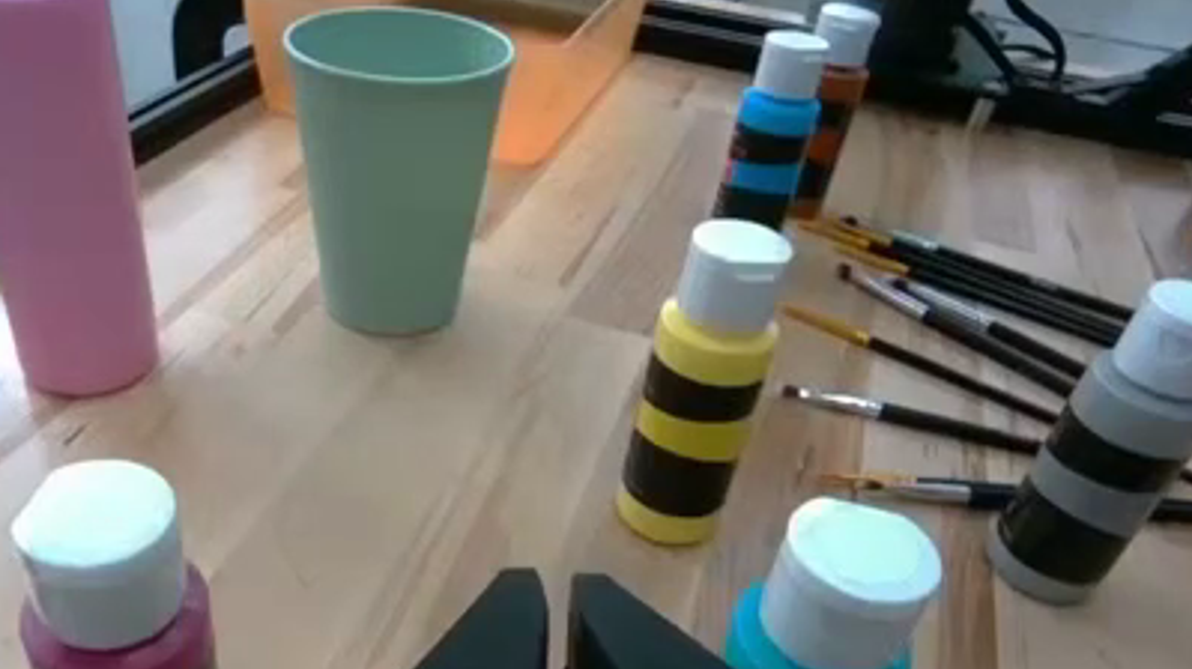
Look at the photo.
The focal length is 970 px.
### length the yellow-and-black banded bottle @ <706, 377> please
About 10.1 centimetres.

### What's the biggest dimension of the light green cup @ <413, 114>?
Around 12.6 centimetres, longest side.

### More than 2 centimetres wide: is that true of the yellow-and-black banded bottle @ <706, 377>?
yep

### For a two-finger grasp, how wide is the light green cup @ <413, 114>?
Just about 6.6 centimetres.

